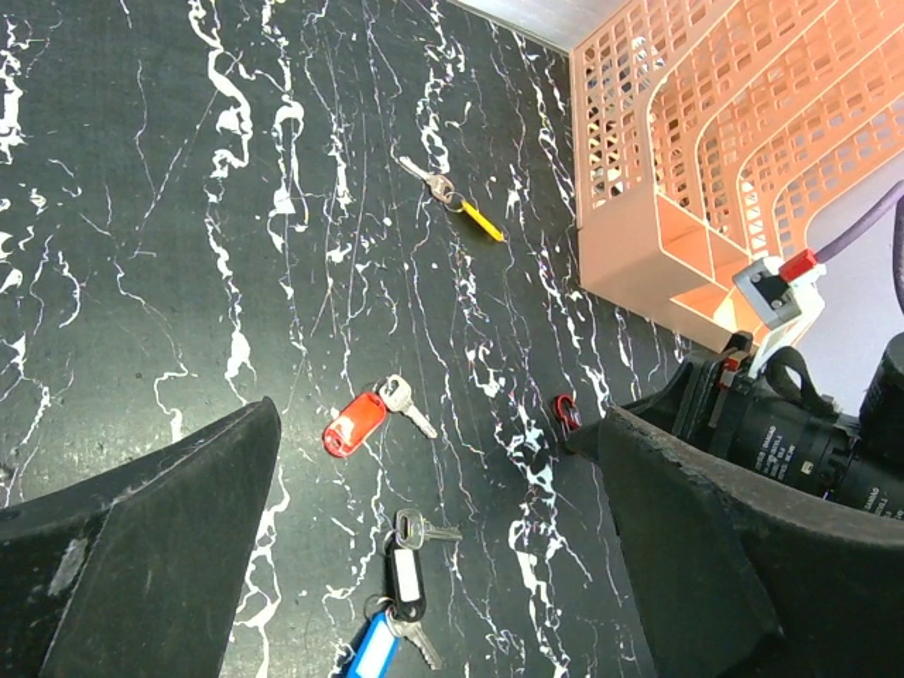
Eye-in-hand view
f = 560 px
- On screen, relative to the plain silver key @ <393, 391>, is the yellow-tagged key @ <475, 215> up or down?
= up
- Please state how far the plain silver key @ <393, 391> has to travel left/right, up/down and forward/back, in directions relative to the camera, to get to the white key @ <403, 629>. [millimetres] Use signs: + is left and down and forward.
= (-10, 136, -46)
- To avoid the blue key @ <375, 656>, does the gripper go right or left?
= right
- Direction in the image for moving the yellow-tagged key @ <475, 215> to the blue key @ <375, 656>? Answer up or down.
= down
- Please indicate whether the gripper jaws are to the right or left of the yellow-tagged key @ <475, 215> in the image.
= left
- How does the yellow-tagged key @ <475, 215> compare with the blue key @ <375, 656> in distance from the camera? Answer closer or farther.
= farther
